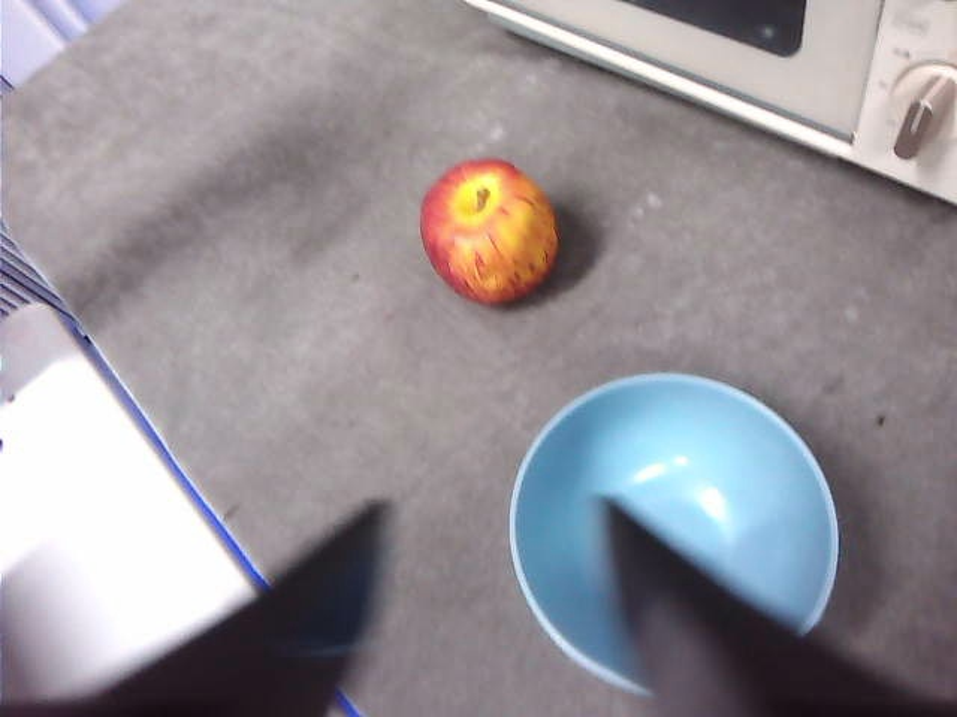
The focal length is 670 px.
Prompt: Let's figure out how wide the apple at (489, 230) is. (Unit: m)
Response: 0.078 m or so.

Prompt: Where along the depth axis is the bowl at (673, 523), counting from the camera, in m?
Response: Depth: 0.307 m.

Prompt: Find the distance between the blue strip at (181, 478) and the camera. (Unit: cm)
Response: The depth is 39.3 cm.

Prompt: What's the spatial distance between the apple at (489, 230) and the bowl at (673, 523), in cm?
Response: They're about 16.7 cm apart.

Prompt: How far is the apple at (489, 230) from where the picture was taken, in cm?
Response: 34.3 cm, roughly.

